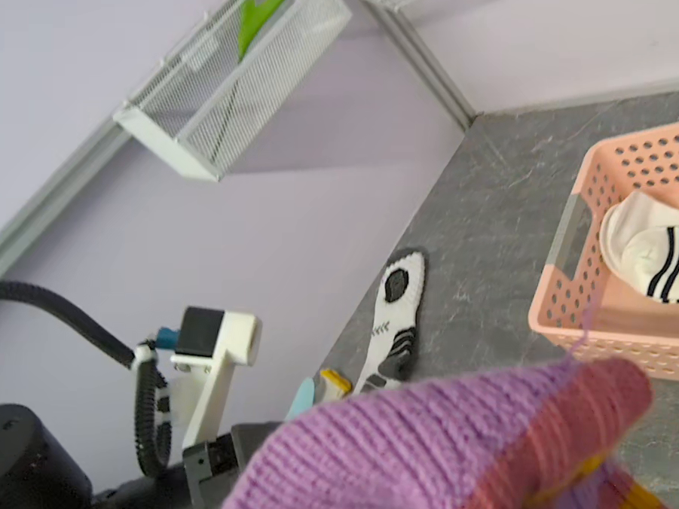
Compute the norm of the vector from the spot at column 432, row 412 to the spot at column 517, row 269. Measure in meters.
Approximately 0.528 metres.
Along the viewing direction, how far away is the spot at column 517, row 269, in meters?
The spot at column 517, row 269 sits about 0.574 metres away.
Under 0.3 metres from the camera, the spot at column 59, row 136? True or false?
false
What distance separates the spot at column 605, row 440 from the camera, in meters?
Looks like 0.078 metres.
